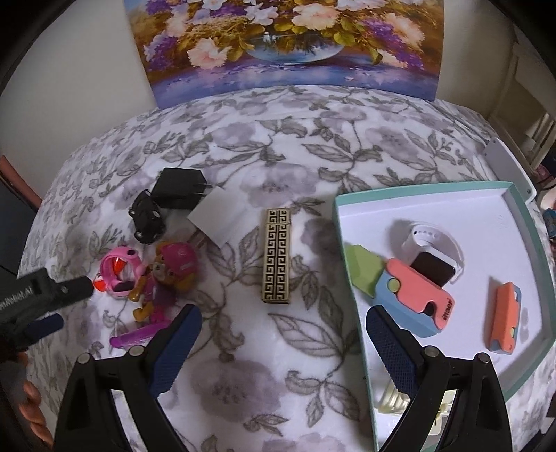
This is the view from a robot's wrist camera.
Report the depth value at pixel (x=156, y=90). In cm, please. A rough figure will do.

31 cm

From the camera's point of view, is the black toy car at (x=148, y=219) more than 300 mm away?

No

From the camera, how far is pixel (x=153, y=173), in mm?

247 mm

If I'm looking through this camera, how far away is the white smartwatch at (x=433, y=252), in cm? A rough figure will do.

13 cm

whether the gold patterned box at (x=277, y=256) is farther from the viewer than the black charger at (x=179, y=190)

No

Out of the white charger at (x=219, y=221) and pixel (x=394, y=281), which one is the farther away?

The white charger at (x=219, y=221)

